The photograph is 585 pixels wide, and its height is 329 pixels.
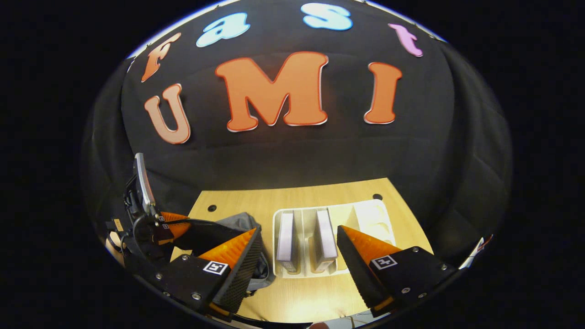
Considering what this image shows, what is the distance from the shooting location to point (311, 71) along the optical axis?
34.5 cm

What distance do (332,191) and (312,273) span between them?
0.458m

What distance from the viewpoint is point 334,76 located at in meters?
0.355

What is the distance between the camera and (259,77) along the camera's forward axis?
1.160 ft

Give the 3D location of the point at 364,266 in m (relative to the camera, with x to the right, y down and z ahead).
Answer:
(0.047, 0.073, 0.067)

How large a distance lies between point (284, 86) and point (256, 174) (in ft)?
1.486

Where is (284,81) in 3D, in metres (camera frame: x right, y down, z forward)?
(-0.027, -0.297, 0.368)

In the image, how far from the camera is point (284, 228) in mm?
292

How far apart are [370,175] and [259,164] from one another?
56.1cm

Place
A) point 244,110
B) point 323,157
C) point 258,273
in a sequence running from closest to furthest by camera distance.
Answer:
point 258,273 → point 244,110 → point 323,157

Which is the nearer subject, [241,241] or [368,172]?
[241,241]

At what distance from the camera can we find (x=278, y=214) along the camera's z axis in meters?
0.412

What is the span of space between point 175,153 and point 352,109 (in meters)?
0.776

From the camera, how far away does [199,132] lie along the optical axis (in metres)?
0.481

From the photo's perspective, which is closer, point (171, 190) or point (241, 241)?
point (241, 241)

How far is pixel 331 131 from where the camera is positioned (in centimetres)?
51.3

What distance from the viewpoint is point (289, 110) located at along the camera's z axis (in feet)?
1.463

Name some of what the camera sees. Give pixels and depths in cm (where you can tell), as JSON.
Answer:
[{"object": "bookshelf", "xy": [281, 214]}, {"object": "schoolbag", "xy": [242, 221], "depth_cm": 53.2}]
